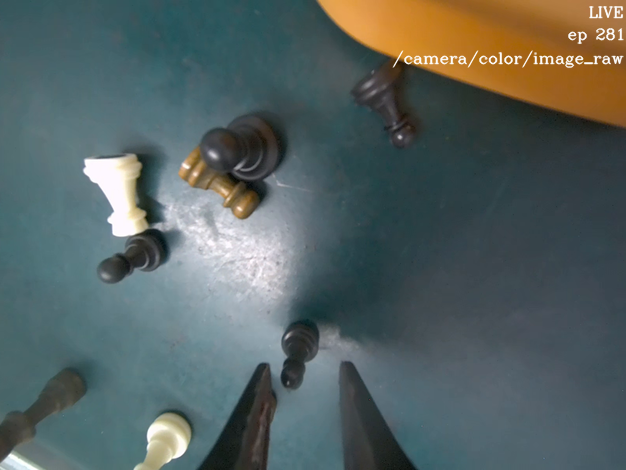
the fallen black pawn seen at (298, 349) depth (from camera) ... 0.108 m
